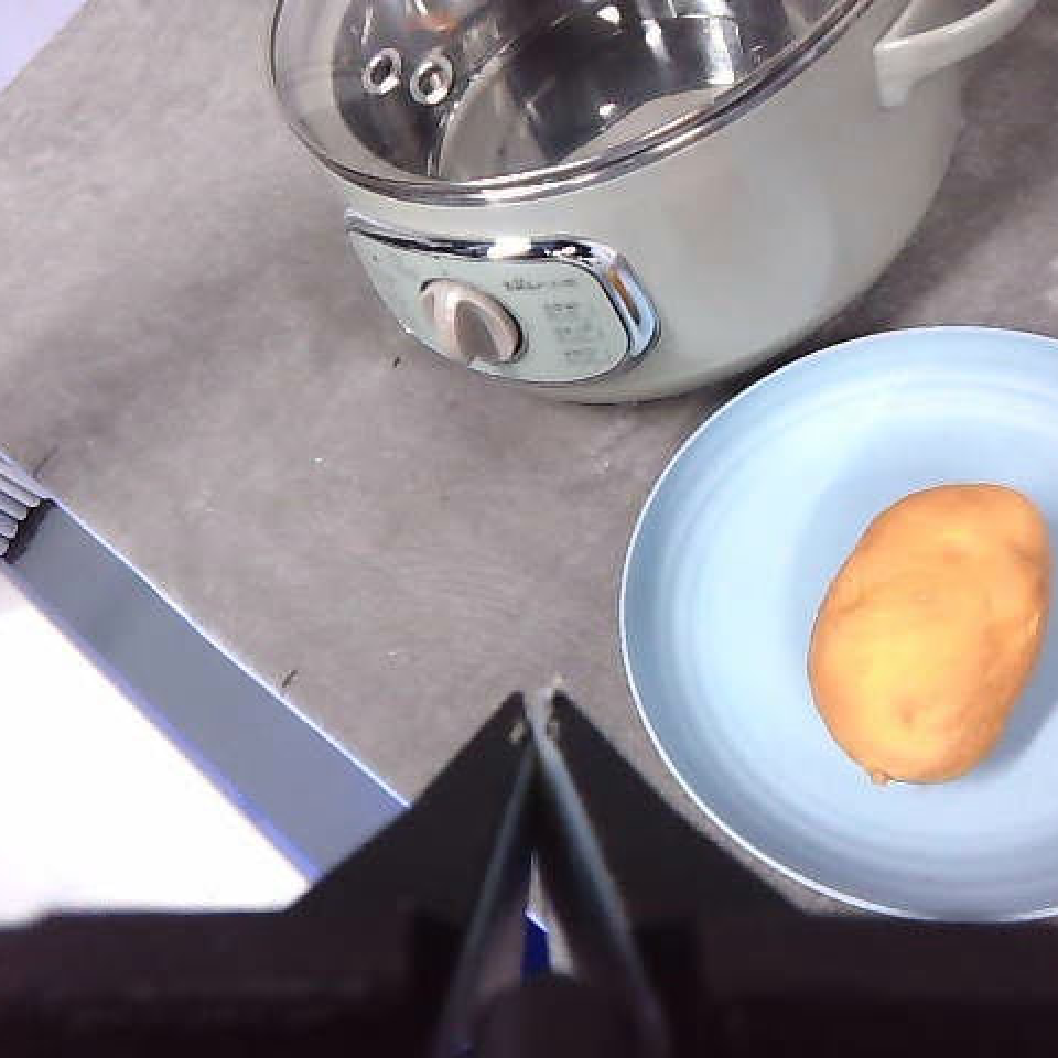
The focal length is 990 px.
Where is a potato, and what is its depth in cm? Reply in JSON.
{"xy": [933, 616], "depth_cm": 27.8}
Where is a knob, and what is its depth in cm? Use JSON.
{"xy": [472, 329], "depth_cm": 35.0}
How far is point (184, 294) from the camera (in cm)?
55.4
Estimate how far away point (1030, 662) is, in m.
0.28
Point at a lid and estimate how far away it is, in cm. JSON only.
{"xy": [463, 100], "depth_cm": 43.7}
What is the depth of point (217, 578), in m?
0.46
